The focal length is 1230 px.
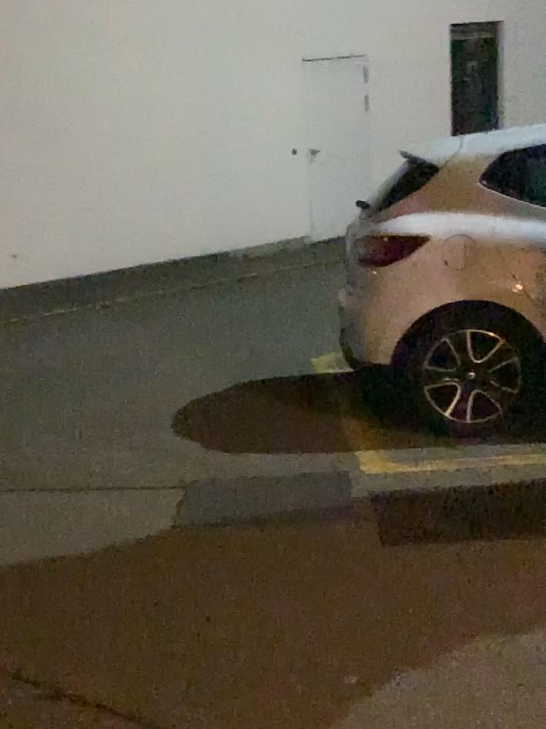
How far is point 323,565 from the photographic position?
4085 millimetres

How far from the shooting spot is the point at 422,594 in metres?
3.80

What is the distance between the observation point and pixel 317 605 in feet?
12.3

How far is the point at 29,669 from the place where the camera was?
3445 millimetres

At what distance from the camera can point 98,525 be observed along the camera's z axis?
4.59 meters

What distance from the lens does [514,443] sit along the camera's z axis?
4.97 metres

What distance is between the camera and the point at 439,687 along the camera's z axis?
3185 millimetres
